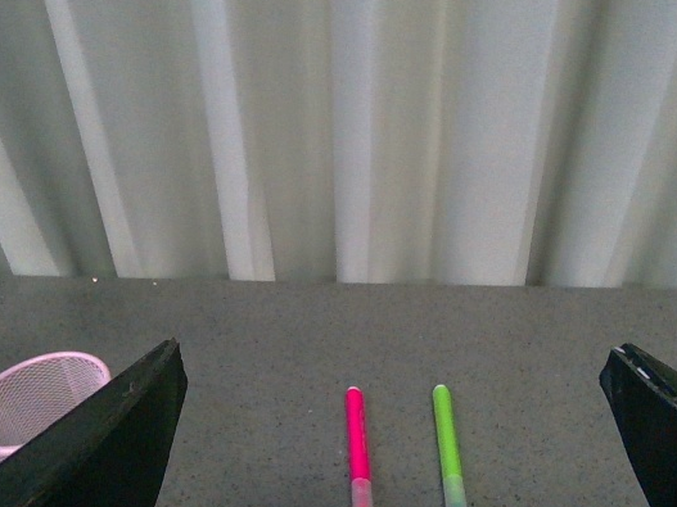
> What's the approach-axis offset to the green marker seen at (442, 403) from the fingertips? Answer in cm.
25.0 cm
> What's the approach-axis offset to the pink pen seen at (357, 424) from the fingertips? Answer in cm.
22.8 cm
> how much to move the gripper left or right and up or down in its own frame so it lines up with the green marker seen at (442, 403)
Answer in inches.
Right: 3.1 in and down: 11.2 in
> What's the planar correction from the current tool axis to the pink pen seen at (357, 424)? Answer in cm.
Right: 0.3 cm and down: 28.6 cm
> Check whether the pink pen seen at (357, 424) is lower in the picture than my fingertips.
Yes
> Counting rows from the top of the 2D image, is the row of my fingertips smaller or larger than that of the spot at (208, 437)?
Smaller
